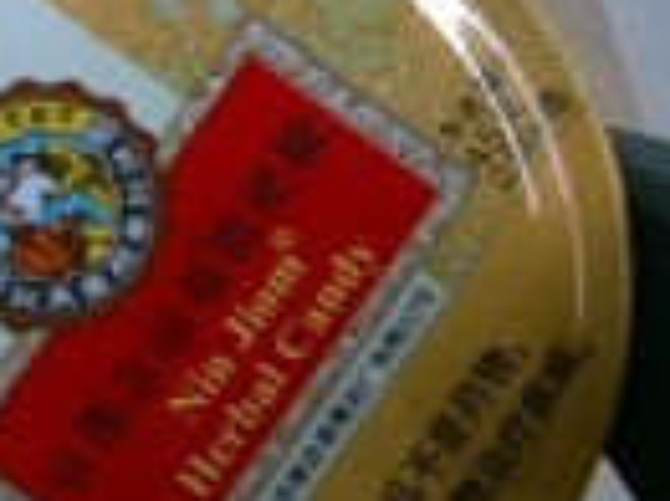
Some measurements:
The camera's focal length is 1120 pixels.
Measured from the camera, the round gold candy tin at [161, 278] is 3 in away.
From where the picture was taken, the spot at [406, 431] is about 3 in away.
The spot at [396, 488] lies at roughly 3 in from the camera.
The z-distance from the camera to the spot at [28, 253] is 3 in.
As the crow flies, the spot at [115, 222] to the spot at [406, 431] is 1 in.
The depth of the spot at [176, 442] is 3 in.
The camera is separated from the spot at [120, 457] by 3 in.
